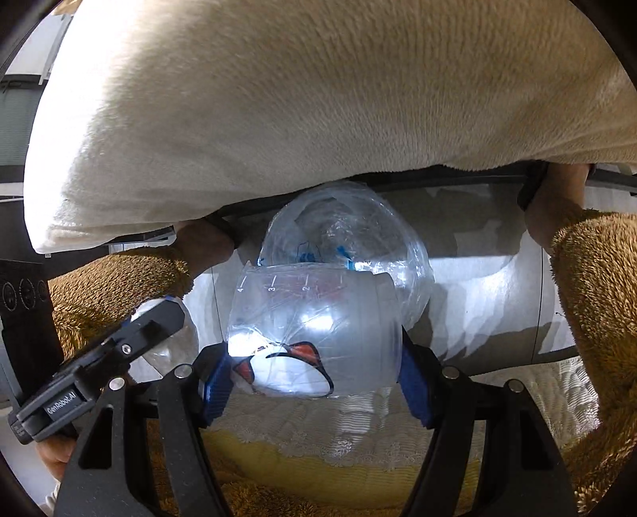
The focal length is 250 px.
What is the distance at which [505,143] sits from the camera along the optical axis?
81 mm

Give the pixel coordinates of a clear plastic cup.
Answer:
(314,338)

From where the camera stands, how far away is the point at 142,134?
0.214 ft

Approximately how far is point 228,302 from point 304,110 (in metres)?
0.62

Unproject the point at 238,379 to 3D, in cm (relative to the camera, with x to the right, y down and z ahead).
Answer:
(-3.0, 4.6, 8.6)

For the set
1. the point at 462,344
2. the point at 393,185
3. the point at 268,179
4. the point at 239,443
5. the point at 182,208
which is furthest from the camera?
the point at 462,344

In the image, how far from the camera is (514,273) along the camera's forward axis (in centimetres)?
33.3

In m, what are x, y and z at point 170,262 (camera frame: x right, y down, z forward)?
(-0.226, -0.002, 0.335)

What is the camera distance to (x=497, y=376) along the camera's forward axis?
269 millimetres

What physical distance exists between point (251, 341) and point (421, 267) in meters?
0.24

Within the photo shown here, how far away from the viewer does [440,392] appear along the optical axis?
0.06 meters

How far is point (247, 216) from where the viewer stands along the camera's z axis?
541 mm

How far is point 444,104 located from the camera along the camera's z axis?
6.3 cm

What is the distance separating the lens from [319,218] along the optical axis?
1.363 ft

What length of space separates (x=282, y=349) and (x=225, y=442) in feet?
0.93

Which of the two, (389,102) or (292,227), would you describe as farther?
(292,227)

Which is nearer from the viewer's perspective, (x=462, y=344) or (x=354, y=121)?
(x=354, y=121)

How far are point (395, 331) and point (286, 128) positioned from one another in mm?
89
